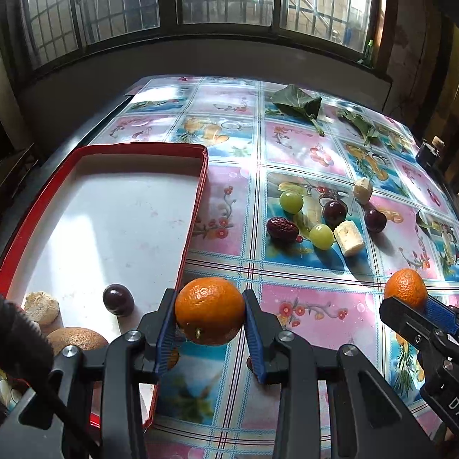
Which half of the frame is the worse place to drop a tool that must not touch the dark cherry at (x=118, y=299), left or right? Left
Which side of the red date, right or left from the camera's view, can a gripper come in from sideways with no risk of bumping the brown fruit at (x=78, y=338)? Right
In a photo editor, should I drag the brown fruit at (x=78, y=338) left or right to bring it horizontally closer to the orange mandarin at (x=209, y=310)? Right
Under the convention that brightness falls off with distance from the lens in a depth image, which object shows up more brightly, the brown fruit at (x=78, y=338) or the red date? The brown fruit
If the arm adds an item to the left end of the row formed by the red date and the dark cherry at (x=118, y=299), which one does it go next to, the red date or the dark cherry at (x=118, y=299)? The dark cherry
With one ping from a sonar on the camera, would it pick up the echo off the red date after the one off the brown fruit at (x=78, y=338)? Yes
